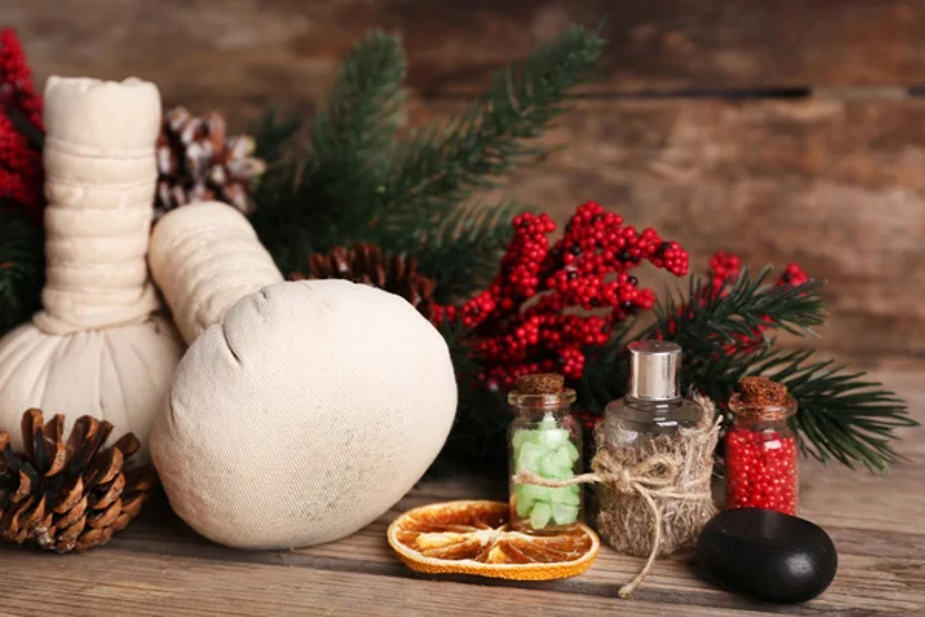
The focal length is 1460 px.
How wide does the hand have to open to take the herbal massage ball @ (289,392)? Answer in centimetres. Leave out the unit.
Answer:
9.3
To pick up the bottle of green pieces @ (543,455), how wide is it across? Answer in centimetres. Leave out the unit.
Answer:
2.3
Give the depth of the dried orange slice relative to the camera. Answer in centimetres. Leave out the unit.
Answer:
47.1
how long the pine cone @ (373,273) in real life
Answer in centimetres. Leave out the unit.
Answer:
4.5
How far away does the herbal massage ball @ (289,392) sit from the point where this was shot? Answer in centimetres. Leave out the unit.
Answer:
44.4
